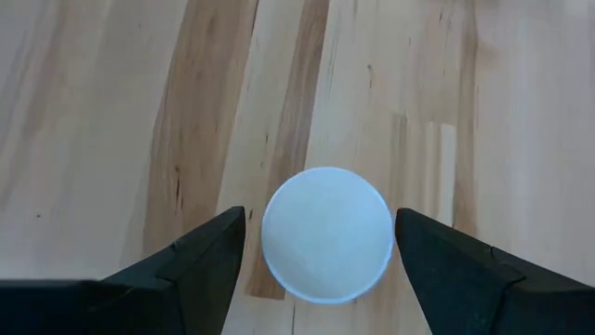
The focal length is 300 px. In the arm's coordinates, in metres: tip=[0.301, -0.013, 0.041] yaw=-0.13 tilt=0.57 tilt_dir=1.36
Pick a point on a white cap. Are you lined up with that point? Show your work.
White cap: at (324, 235)
Where the gripper would land: (327, 222)
Error right in the image ≈ -0.002 m
Error up in the image ≈ -0.004 m
Image right, in the arm's axes = (cos(yaw), sin(yaw)) = (cos(-0.13), sin(-0.13)) = (0.992, -0.130)
Image up, in the arm's axes = (-sin(yaw), cos(yaw)) = (0.130, 0.992)
Move = error right · image right + error up · image up = -0.002 · (0.992, -0.130) + (-0.004) · (0.130, 0.992) = (-0.003, -0.004) m
New position = tip + move = (0.301, -0.013) + (-0.003, -0.004) = (0.298, -0.017) m
Distance to move = √((-0.003)² + (-0.004)²) = 0.005 m
Lined up (within 0.02 m)? 0.005 < 0.02, so yes
